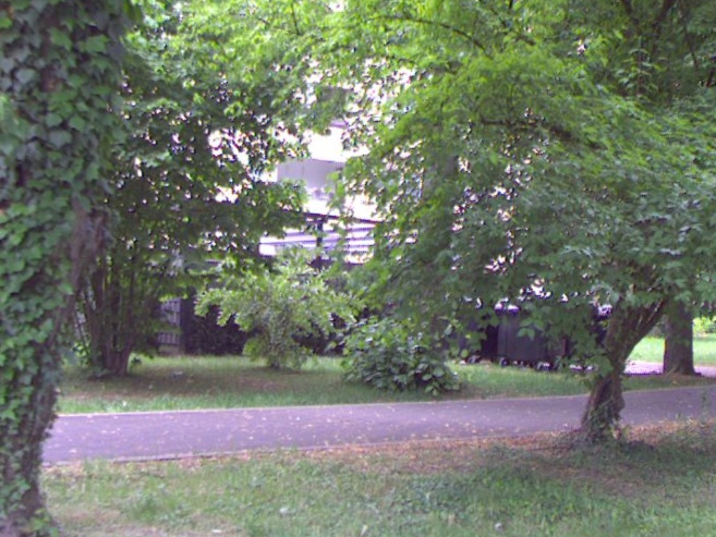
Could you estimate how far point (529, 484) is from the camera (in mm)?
7415

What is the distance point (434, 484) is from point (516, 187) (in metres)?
2.05

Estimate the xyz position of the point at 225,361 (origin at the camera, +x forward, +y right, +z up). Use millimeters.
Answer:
(18775, -2345, -1561)

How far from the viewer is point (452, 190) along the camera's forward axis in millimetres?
7250

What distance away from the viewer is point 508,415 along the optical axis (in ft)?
40.1

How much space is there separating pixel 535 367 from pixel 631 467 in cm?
1218

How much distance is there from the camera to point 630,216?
623cm

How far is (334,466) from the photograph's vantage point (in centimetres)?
819

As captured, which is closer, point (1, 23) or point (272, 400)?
point (1, 23)

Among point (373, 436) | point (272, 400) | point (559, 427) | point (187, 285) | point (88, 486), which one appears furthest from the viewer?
point (187, 285)

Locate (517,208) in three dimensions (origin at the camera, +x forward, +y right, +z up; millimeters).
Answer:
(6500, 931, 337)

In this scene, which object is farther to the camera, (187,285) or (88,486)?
(187,285)

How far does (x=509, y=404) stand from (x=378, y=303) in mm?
5832

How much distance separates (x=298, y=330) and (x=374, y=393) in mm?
4206

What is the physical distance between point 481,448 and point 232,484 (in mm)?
2794

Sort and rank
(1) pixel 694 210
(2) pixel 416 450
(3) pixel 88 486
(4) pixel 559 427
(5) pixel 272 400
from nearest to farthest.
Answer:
(1) pixel 694 210 < (3) pixel 88 486 < (2) pixel 416 450 < (4) pixel 559 427 < (5) pixel 272 400

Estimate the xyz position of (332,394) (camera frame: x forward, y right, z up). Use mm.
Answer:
(13462, -319, -1527)

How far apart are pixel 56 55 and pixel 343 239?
2454 millimetres

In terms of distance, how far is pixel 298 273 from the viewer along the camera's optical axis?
1853 cm

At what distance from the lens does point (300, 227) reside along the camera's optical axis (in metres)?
17.7

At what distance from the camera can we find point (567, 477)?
314 inches

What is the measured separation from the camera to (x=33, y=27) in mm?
3898
